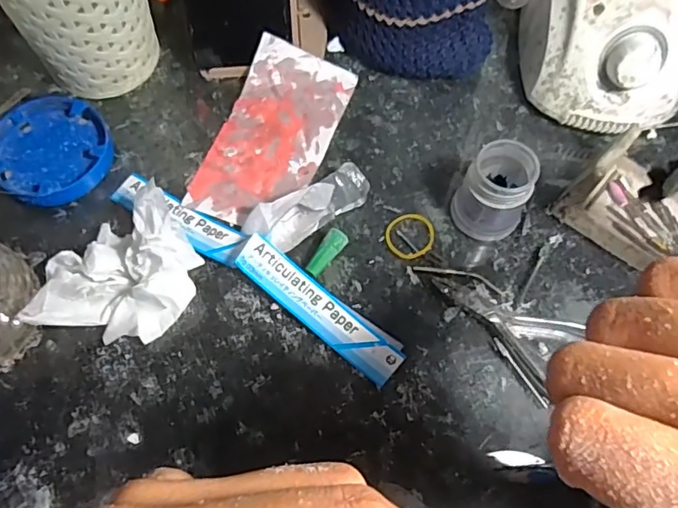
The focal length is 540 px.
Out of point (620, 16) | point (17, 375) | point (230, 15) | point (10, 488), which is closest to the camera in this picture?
point (10, 488)

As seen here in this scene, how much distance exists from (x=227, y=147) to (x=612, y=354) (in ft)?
1.015

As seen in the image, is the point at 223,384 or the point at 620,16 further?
the point at 620,16

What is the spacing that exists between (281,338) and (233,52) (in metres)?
0.213

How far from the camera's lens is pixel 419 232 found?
0.361 metres

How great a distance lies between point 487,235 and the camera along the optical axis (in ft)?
1.169

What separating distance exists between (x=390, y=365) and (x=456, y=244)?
0.095 metres

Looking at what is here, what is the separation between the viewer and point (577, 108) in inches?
14.94

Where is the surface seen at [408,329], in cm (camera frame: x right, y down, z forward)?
(4.2, 4.6, 33.0)

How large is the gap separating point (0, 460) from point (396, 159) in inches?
12.11

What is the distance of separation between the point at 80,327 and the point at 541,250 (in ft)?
0.952

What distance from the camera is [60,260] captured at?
1.072 ft

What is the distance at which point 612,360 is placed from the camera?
125mm

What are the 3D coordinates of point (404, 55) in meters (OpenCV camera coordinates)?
(0.045, -0.137, 0.397)

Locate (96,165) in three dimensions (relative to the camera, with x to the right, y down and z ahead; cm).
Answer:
(-16.4, -5.9, 36.9)

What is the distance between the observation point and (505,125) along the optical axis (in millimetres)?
403

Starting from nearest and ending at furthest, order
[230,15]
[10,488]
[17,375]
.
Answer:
[10,488]
[17,375]
[230,15]

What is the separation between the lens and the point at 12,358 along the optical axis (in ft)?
1.016

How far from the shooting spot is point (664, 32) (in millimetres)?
350

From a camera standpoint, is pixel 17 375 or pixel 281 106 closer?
pixel 17 375

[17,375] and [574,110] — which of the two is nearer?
[17,375]

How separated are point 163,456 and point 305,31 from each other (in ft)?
1.061

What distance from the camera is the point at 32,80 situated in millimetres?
406
